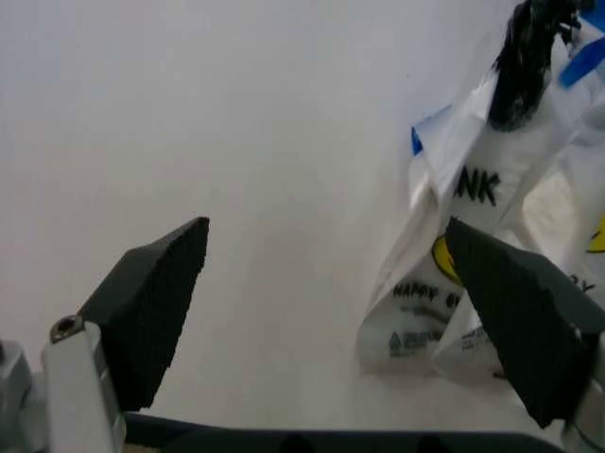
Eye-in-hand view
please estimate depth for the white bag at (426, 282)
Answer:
Approx. 480 millimeters
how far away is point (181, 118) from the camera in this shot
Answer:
Approx. 446 millimeters
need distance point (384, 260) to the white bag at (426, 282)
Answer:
Approx. 71 millimeters
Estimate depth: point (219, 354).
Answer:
Approx. 529 millimeters
